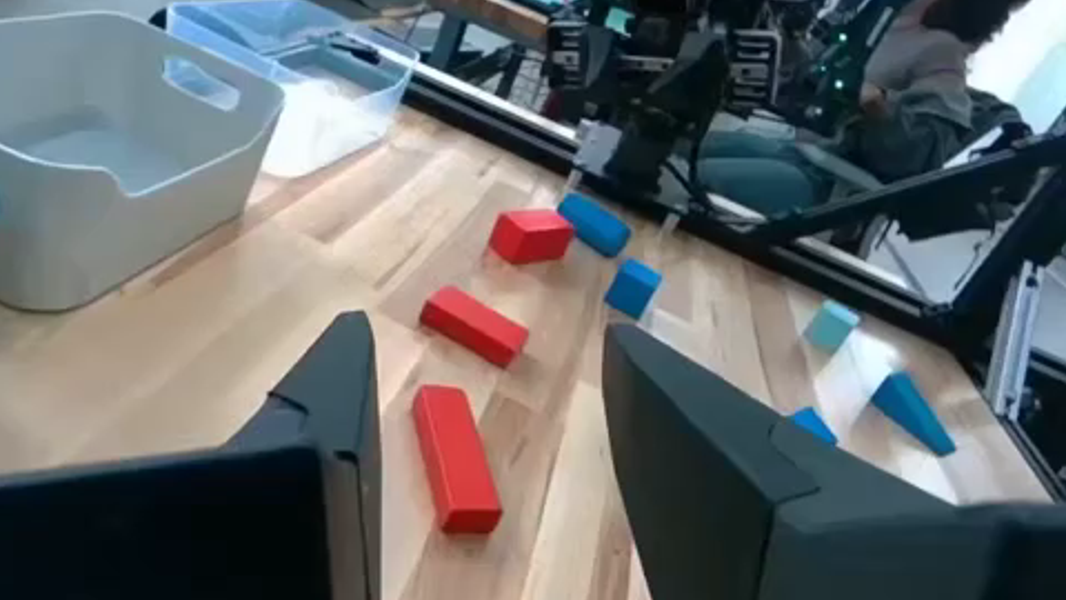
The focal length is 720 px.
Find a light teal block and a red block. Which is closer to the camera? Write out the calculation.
Light teal block: pixel (833, 325), depth ≈ 60.6 cm
Red block: pixel (454, 452), depth ≈ 32.2 cm
Comparison: 32.2 < 60.6
Answer: red block
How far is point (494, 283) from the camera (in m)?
0.500
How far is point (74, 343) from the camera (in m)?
0.312
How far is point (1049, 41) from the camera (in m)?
4.197
